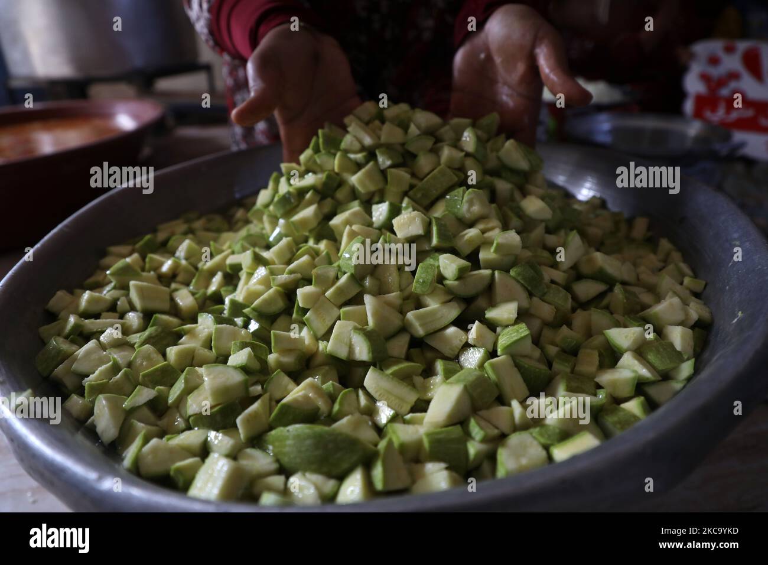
How long do you think the pile of chopped vegetables is (cm)?
45.9 cm

Depth comparison between the small metal container @ 651,135 and the pile of chopped vegetables: which is farther?
The small metal container

